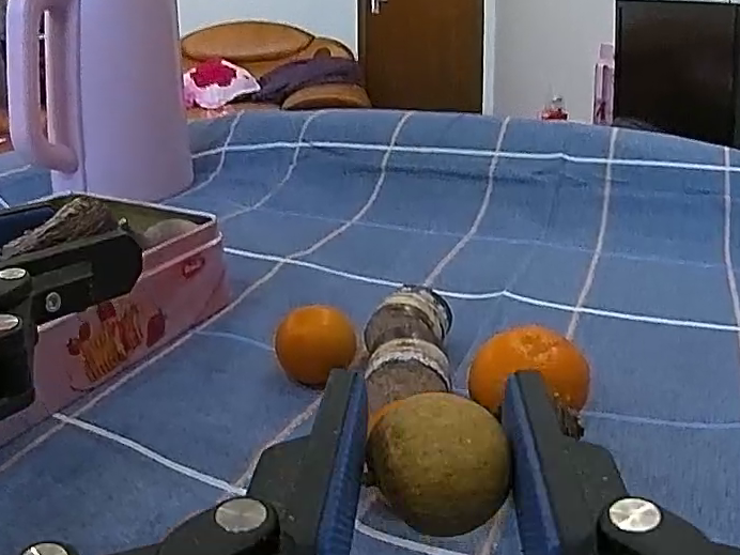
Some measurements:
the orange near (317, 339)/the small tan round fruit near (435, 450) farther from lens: The orange.
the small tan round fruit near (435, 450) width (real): 2 cm.
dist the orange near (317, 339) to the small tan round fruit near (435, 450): 18 cm.
